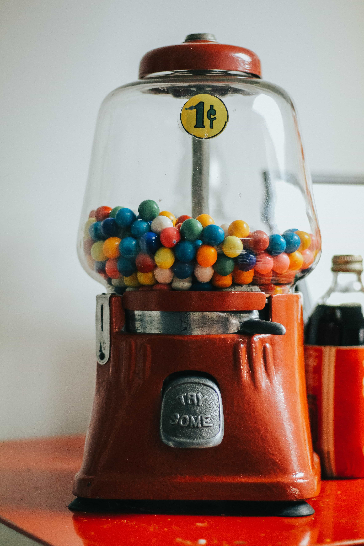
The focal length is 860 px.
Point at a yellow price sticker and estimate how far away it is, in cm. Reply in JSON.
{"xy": [204, 116], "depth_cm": 65.2}
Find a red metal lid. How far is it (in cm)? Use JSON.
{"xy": [200, 57], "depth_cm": 66.4}
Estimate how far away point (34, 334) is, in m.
0.846
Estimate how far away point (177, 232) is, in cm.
63.1
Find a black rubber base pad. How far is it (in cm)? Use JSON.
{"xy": [195, 508], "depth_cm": 61.9}
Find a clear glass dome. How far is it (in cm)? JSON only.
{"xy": [195, 178], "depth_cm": 69.8}
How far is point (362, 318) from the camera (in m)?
0.729
